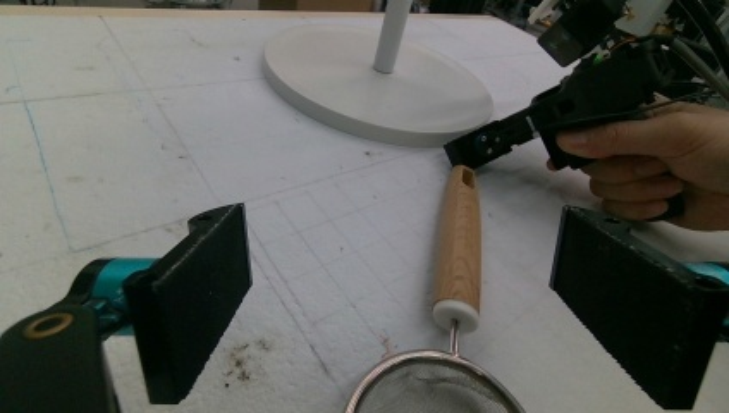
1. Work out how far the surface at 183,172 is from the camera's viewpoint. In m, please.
0.204 meters
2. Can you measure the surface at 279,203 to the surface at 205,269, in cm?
12.6 centimeters
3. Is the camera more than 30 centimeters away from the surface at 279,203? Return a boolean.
false
